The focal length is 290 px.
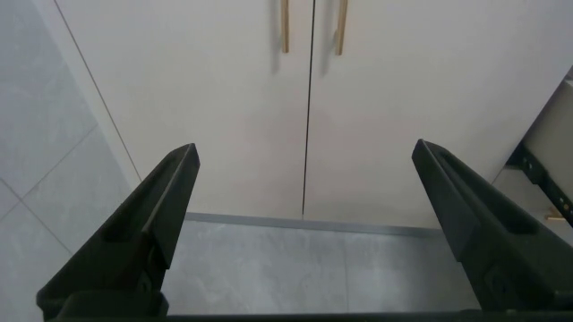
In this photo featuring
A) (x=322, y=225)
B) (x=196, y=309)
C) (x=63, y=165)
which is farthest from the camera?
(x=322, y=225)

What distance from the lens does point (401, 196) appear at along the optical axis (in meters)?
0.638

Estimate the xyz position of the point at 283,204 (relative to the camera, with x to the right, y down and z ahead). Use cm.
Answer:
(-0.1, 8.9, 69.7)

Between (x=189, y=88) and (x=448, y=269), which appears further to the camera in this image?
(x=448, y=269)

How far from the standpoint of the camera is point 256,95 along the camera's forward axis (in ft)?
1.649

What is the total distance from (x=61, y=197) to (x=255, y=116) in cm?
37.8

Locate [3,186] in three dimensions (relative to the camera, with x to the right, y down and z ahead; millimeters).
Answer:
(-411, 27, 416)

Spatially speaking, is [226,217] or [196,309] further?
[226,217]

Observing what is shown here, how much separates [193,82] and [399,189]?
47.0 centimetres

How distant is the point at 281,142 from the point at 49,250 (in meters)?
0.454

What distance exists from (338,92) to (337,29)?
11.2 centimetres

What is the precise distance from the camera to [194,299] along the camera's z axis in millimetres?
696

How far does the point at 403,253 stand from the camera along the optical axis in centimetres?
77.0

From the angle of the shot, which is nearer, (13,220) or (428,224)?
(13,220)

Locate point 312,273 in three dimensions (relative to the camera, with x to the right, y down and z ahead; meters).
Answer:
(0.075, 0.271, 0.738)

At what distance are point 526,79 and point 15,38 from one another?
77.1cm

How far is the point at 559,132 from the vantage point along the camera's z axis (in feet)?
1.439

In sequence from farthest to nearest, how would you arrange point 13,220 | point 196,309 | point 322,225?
point 322,225
point 196,309
point 13,220

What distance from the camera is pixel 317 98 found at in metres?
0.496

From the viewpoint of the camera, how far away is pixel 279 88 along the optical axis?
490 mm

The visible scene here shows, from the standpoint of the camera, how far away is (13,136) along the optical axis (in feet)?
1.392

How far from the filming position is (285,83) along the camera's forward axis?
19.02 inches
